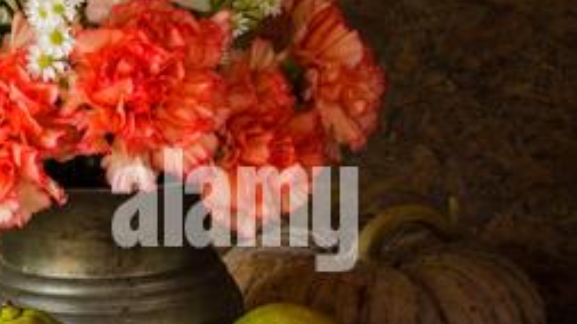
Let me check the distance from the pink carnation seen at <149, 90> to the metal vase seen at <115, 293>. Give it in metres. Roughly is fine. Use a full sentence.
The segment joining the pink carnation seen at <149, 90> and the metal vase seen at <115, 293> has a length of 0.14 metres.
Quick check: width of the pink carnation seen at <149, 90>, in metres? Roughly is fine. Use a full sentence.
Edge to edge, the pink carnation seen at <149, 90> spans 0.08 metres.
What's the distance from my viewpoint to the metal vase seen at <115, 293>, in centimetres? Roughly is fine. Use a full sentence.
From where the picture was taken, the metal vase seen at <115, 293> is about 114 centimetres away.
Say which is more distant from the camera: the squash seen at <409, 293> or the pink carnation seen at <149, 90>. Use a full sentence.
Comparing how far the squash seen at <409, 293> and the pink carnation seen at <149, 90> are from the camera, the farther is the squash.
